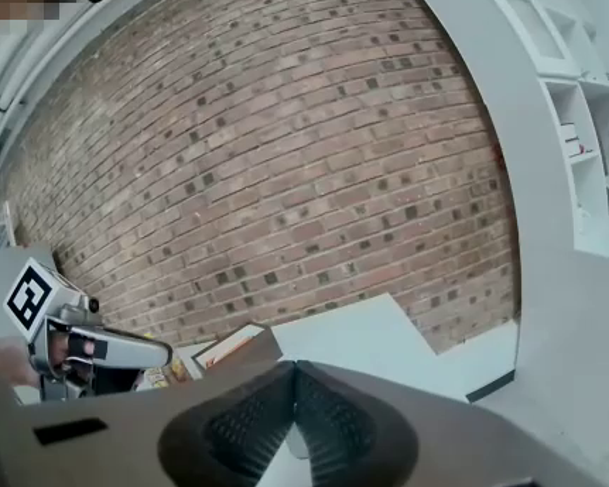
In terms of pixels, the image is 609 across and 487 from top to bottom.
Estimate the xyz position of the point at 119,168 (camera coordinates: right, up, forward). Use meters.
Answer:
(-0.777, 0.329, 0.716)

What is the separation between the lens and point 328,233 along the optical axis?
708 mm

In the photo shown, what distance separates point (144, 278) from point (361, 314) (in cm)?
86.3

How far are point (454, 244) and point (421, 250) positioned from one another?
0.440 ft

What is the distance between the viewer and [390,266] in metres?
0.711

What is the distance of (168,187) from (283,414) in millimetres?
855

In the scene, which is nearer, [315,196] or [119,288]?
[315,196]

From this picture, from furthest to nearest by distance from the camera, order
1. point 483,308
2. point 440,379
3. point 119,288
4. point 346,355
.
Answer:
point 119,288 → point 483,308 → point 346,355 → point 440,379

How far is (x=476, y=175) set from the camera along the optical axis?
0.649 m

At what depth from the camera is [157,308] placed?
30.96 inches

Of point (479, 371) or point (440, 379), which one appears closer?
point (440, 379)

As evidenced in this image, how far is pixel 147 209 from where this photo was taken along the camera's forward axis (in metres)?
0.732

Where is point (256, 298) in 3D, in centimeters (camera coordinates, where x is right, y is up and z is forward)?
(-17.5, -20.0, 75.2)

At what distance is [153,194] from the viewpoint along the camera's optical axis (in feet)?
2.370

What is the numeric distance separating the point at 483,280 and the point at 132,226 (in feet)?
4.725

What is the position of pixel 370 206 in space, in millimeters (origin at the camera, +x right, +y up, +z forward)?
(219, 123, 689)

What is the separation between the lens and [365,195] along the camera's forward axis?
68.5cm

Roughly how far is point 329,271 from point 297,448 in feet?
1.745

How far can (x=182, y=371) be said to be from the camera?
449 millimetres

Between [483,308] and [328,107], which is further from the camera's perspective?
[483,308]

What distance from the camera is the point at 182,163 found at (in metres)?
0.701

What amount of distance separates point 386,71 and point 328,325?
883 millimetres

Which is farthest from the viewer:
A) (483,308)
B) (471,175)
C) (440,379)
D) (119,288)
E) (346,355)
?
(119,288)
